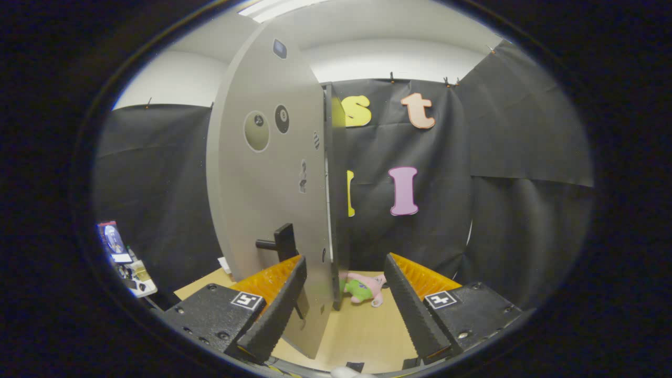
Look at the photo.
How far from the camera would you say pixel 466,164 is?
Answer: 764 millimeters or so.
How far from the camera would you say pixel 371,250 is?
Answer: 1013 millimeters or so.
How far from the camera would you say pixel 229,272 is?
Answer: 665 millimeters or so.
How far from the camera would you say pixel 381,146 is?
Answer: 935 millimeters or so.
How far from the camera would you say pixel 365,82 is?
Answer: 888 millimeters or so.
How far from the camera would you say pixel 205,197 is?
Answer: 960 millimeters or so.
